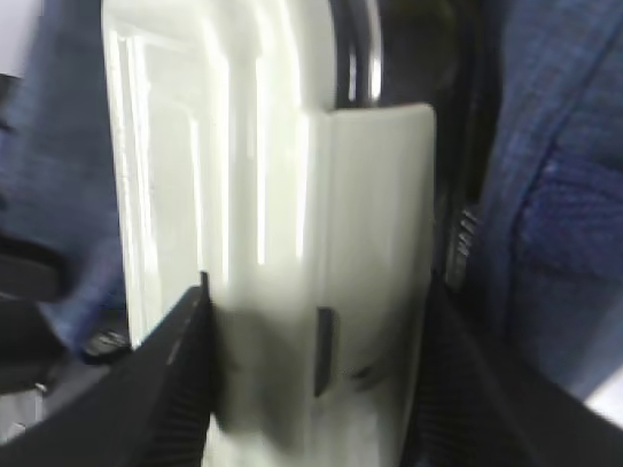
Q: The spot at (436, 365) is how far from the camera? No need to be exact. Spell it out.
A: Ten centimetres
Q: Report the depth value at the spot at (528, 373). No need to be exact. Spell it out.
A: Eight centimetres
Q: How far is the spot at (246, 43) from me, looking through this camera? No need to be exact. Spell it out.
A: Nine centimetres
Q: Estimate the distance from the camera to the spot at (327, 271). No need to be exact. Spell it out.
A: Nine centimetres
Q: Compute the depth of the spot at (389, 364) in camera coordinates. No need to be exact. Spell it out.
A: Ten centimetres
